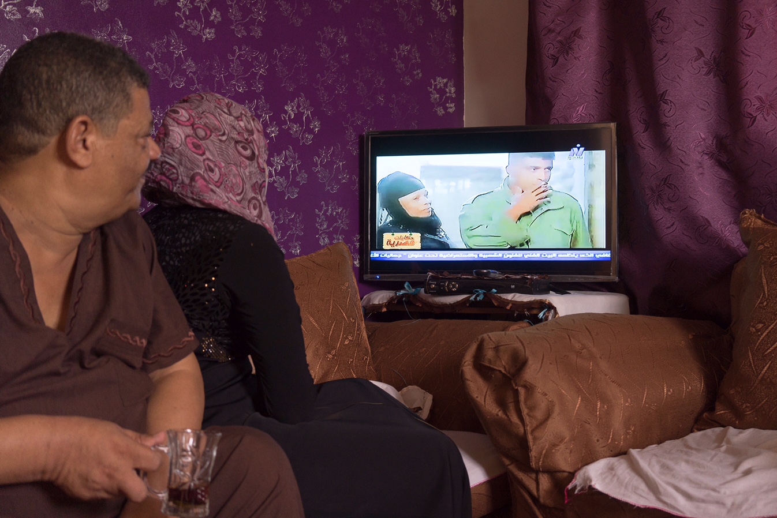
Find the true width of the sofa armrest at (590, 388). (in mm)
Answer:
305
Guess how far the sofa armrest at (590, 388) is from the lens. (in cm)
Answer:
218.5
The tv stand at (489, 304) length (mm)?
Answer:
742
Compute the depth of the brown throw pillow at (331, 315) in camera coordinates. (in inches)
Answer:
99.0
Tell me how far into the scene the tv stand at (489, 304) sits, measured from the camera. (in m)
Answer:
2.852
